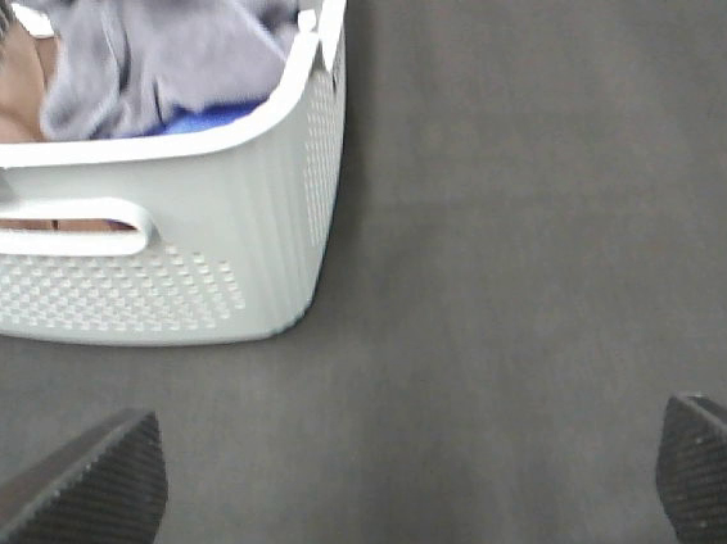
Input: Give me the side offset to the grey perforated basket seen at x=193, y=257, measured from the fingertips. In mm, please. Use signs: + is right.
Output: -102
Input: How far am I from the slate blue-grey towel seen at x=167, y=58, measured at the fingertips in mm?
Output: 369
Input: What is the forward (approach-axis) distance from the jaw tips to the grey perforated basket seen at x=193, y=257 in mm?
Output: 194
